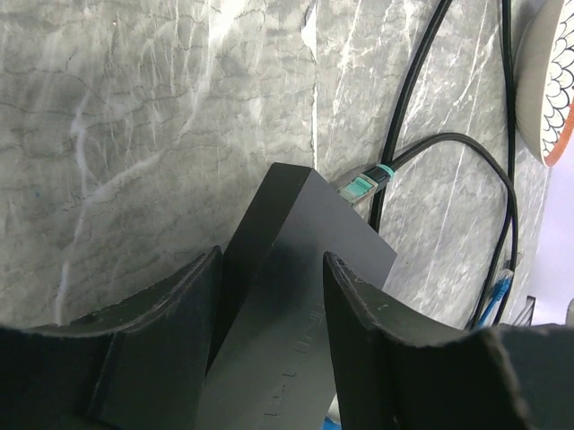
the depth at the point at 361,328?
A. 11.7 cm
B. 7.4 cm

B. 7.4 cm

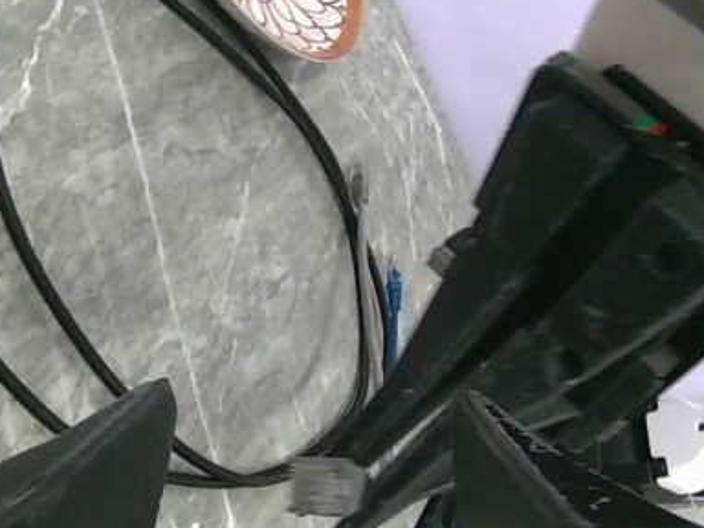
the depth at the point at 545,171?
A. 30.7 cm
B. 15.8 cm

B. 15.8 cm

